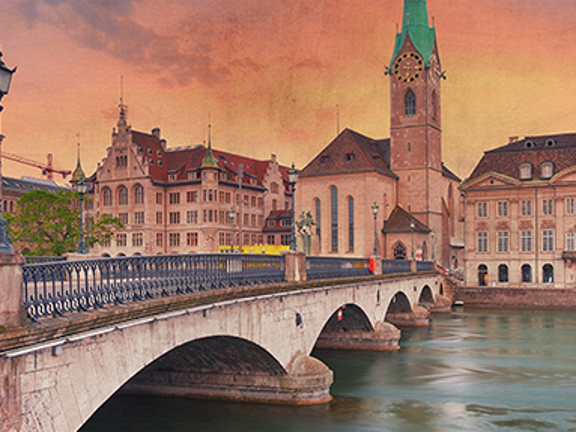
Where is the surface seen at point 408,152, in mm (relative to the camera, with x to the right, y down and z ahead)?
(13894, -7190, 80216)

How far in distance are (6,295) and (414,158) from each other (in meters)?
73.2

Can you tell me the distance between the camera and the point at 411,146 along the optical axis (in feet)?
263

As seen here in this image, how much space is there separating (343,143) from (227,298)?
64373 millimetres

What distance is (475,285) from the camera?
240 feet

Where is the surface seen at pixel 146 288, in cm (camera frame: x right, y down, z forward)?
(-289, 149, 1408)

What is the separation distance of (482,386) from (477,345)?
1246 centimetres

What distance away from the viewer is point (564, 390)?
26675 millimetres

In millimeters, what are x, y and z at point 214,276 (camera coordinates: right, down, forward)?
(-1924, 1587, 17964)

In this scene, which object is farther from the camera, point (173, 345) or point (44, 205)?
point (44, 205)

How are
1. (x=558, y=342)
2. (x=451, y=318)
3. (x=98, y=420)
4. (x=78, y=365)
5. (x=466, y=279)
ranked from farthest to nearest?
1. (x=466, y=279)
2. (x=451, y=318)
3. (x=558, y=342)
4. (x=98, y=420)
5. (x=78, y=365)

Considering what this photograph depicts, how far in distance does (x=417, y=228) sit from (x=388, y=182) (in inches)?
276

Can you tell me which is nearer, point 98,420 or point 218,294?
point 218,294

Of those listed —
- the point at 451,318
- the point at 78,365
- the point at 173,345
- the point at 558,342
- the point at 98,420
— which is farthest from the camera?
the point at 451,318

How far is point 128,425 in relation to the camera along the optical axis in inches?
795

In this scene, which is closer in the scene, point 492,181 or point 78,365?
point 78,365

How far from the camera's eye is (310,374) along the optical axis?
23160 millimetres

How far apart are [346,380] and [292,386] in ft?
21.3

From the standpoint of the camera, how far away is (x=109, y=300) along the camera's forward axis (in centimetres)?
1249

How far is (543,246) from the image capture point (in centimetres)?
7113

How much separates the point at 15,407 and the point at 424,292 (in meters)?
53.4

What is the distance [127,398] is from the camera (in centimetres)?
2301

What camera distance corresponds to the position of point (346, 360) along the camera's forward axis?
34.3m
